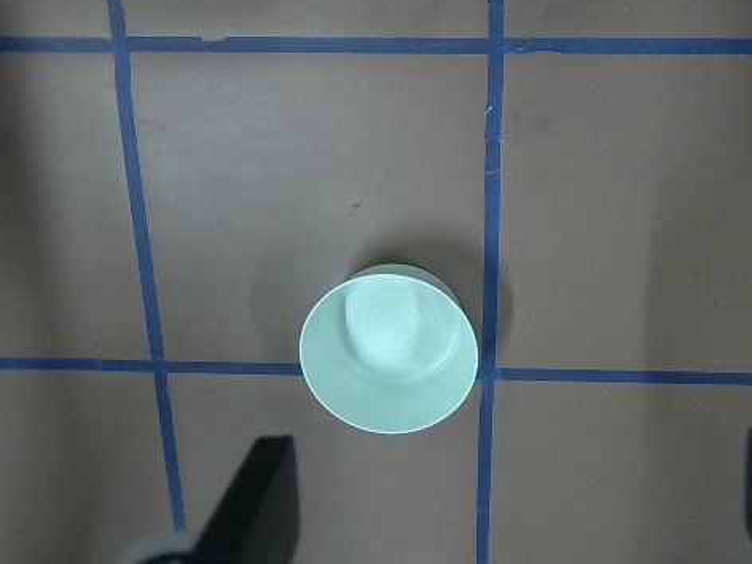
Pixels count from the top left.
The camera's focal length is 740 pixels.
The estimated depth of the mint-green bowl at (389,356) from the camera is 537 millimeters.
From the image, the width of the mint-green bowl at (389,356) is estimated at 113 millimeters.
